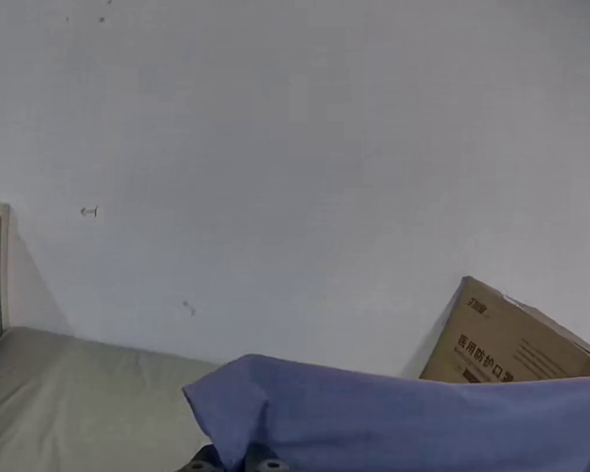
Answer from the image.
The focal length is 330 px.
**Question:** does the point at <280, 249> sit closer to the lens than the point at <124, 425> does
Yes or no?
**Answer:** No

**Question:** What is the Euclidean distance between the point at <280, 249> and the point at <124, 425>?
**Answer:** The point at <124, 425> lies at a distance from the point at <280, 249> of about 0.620 meters.

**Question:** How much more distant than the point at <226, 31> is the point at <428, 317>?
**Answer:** Relative to the point at <226, 31>, the point at <428, 317> is further back by 0.337 meters.

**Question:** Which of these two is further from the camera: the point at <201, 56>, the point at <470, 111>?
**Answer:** Seen from the camera, of the point at <201, 56> and the point at <470, 111> the further one is the point at <470, 111>.

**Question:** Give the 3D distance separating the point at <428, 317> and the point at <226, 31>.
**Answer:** The actual distance between the point at <428, 317> and the point at <226, 31> is close to 1.110 meters.

